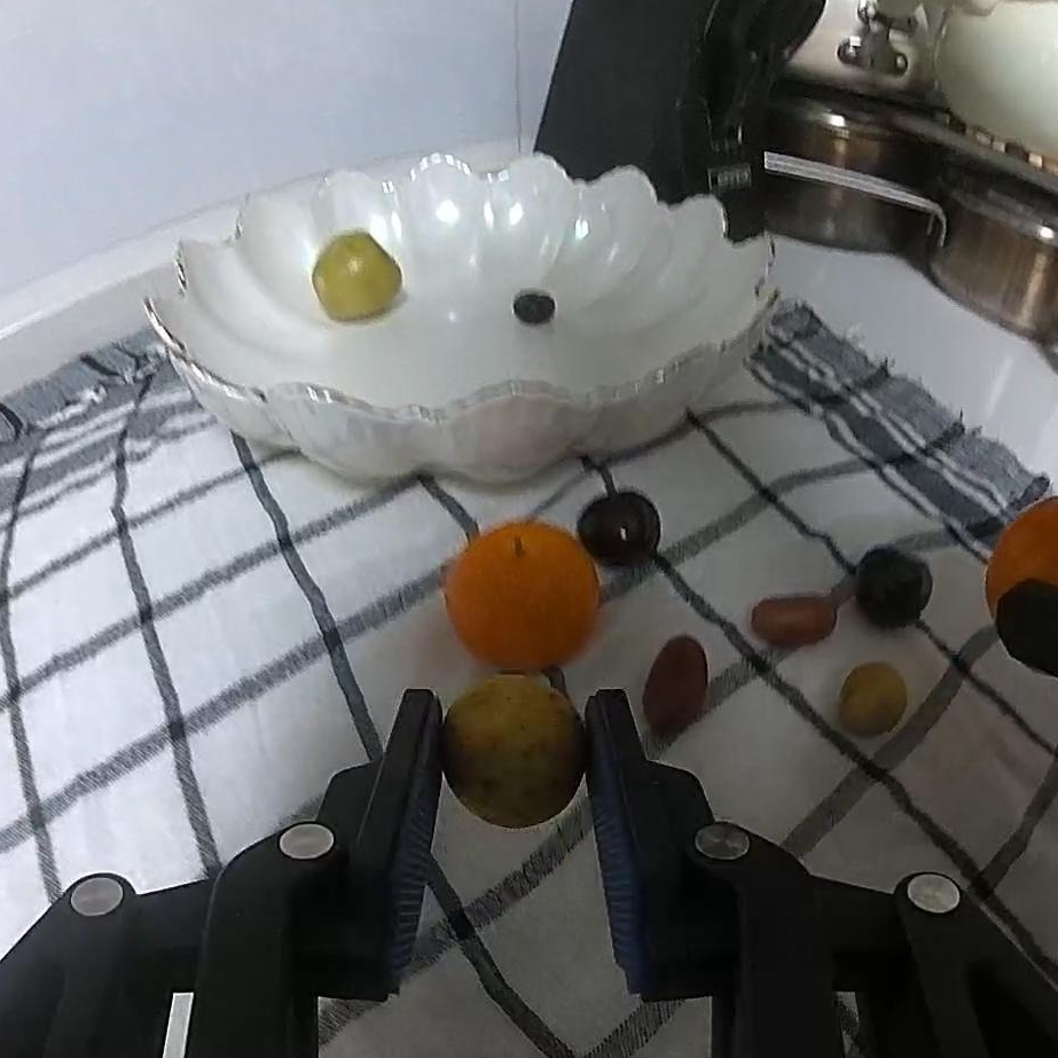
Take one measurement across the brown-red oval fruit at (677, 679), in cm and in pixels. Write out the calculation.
True size ~ 3.3 cm
Edge pixels: (665, 742), (686, 635)
Size in pixels = sqrt((686 - 665)**2 + (742 - 635)**2) = 109 px
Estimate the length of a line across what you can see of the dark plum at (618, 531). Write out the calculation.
True size ~ 2.7 cm
Edge pixels: (618, 491), (618, 567)
Size in pixels = 567 - 491 = 76 px
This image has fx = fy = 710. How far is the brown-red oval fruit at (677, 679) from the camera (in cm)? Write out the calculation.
Distance = focal length * true size / size in pixels = 710 * 3.3 / 109 = 21.5 cm
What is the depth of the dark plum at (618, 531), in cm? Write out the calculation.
Distance = focal length * true size / size in pixels = 710 * 2.7 / 76 = 25.2 cm
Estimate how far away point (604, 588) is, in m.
0.240
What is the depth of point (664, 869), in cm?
7.3
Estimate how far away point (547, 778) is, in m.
0.113
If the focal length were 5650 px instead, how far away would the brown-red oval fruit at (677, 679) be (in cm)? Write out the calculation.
Distance = focal length * true size / size in pixels = 5650 * 3.3 / 109 = 171.1 cm
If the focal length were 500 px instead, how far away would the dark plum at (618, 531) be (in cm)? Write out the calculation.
Distance = focal length * true size / size in pixels = 500 * 2.7 / 76 = 17.8 cm
